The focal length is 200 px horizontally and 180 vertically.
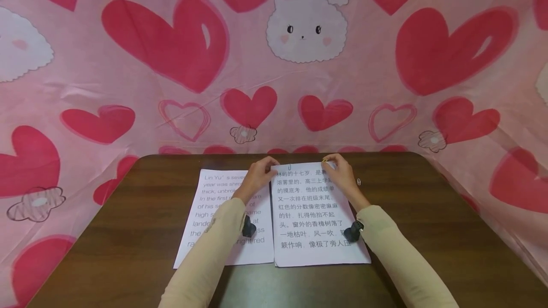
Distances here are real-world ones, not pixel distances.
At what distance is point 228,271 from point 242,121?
1.408 ft

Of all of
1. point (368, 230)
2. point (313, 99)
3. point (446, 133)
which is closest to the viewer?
point (368, 230)

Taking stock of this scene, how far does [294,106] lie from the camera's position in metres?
0.58

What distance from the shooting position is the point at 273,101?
56.3 cm

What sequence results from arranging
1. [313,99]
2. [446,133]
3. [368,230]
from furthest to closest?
[446,133], [313,99], [368,230]

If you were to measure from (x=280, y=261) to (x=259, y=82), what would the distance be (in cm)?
47.7

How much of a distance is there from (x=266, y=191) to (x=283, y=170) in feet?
0.27

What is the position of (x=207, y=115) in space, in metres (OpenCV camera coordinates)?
(-0.197, -0.124, 0.582)

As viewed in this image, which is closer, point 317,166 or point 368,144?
point 317,166

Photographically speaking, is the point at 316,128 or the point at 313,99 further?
the point at 316,128

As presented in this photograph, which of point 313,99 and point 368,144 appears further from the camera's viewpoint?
point 368,144

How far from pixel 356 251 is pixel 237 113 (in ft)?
1.63

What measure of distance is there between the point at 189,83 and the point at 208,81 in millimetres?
52

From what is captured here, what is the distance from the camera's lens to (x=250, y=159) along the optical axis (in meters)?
0.71

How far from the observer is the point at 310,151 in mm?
720

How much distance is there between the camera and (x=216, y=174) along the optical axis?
618mm

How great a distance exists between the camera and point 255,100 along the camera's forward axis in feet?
1.83

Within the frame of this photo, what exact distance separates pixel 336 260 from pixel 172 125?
1.985 feet

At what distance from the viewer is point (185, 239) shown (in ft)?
1.52

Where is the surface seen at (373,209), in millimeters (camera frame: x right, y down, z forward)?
(212, 134, 426)

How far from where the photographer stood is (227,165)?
655mm

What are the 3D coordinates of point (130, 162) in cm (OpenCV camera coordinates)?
(-47.1, 3.4, 64.7)

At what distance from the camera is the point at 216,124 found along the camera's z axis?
611 millimetres
